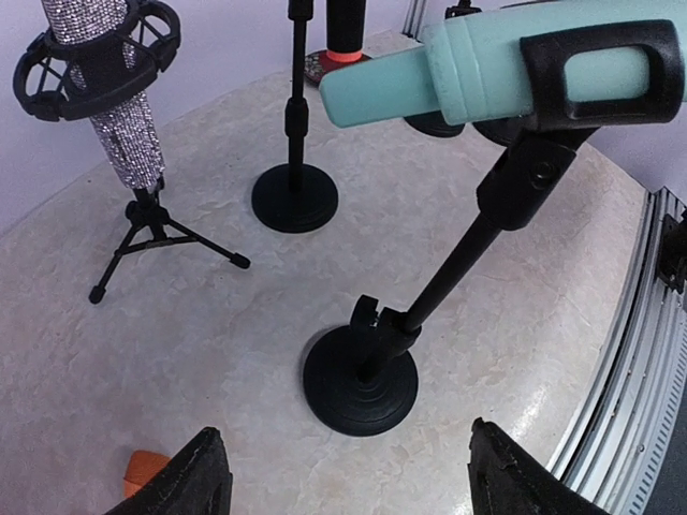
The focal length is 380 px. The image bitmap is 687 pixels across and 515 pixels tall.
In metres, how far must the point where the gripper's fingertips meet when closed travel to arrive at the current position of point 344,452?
0.261

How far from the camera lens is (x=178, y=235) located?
0.434 m

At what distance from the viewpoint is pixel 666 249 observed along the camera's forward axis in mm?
512

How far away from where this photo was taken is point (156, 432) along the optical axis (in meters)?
0.306

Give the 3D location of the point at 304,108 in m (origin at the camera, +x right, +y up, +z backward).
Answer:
(-0.040, 0.149, -0.359)

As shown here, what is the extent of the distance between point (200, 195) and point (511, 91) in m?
0.442

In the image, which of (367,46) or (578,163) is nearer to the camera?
(578,163)

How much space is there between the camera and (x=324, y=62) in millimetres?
671

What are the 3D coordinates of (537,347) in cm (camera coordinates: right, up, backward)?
(22.7, -10.5, -40.0)

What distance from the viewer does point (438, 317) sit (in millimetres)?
409

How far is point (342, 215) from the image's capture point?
0.474m

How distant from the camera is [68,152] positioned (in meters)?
0.424

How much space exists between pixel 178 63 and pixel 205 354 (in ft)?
1.389

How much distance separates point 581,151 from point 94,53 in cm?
79.2

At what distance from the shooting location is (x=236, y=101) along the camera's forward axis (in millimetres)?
589

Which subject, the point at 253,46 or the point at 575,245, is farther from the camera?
the point at 253,46

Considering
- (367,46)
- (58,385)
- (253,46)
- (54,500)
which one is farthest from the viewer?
(367,46)

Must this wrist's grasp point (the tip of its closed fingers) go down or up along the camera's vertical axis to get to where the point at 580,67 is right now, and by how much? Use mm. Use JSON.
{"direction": "up", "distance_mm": 104}

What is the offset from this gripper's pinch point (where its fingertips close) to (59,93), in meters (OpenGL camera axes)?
(-0.135, 0.128, -0.036)

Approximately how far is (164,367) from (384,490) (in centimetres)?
24.5

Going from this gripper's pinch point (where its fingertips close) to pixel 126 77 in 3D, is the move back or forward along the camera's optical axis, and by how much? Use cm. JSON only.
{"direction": "forward", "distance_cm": 5.5}

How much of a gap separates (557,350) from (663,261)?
331mm

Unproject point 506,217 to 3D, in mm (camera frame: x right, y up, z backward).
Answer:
(63, 16, -138)

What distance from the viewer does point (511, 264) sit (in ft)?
1.514

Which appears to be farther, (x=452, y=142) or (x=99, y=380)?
(x=452, y=142)

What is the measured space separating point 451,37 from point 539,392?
0.394 metres

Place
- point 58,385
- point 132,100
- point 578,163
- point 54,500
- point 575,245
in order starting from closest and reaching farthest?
point 132,100 → point 54,500 → point 58,385 → point 575,245 → point 578,163
